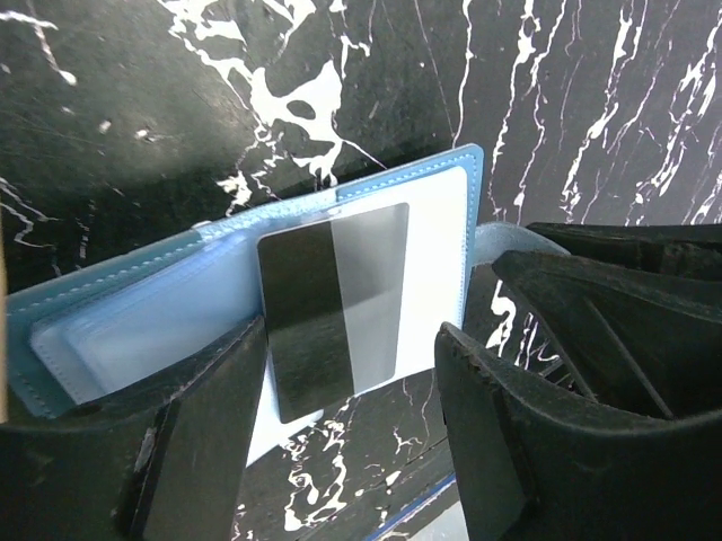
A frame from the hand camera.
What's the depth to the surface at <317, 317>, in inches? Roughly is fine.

6 in

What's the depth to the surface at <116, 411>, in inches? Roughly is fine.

3 in

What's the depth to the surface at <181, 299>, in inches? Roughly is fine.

5 in

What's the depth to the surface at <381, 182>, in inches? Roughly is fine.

6 in

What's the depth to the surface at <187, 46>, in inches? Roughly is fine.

4 in

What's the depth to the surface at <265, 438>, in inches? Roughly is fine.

7 in

